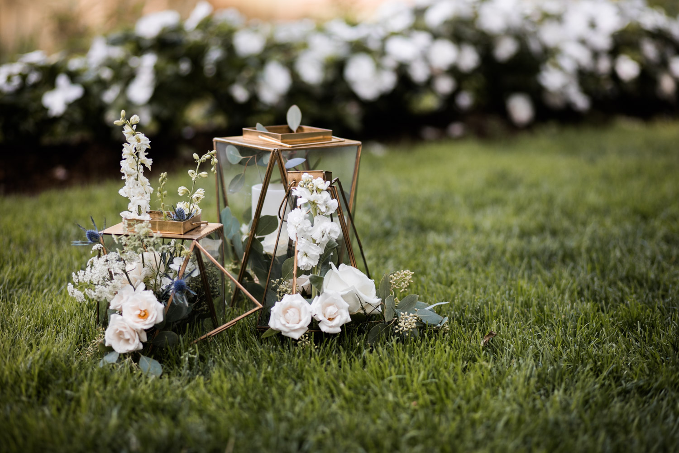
> Checking: how far is the open white rose at (353, 288) from my camera right now (cm)?
92.4
> Check whether the distance from the camera to the candle inside lantern at (273, 210) exceeds 40 cm.
yes
> Say whether pixel (443, 306) sits closer to the lens than the floral arrangement at (138, 291) does.
no
